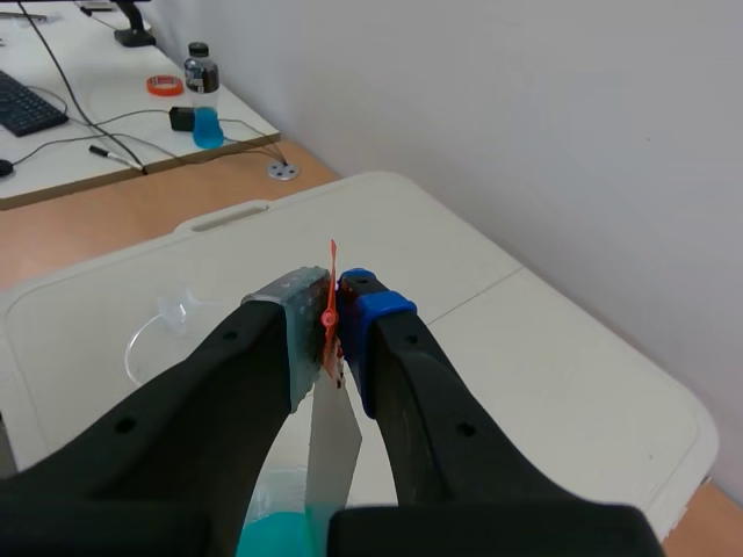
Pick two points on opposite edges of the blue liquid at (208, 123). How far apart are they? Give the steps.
Actual size ≈ 8.7 cm
Opposite edges: (208, 108), (208, 147)
Apparent size = 147 - 108 = 39 px
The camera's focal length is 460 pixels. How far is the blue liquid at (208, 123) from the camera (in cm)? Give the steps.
Depth = focal length * actual size / apparent size = 460 * 8.7 / 39 = 102.6 cm
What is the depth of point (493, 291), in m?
0.561
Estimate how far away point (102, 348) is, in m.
0.425
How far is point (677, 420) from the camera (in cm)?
47.3
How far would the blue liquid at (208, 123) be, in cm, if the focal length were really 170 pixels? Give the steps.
Depth = focal length * actual size / apparent size = 170 * 8.7 / 39 = 37.9 cm
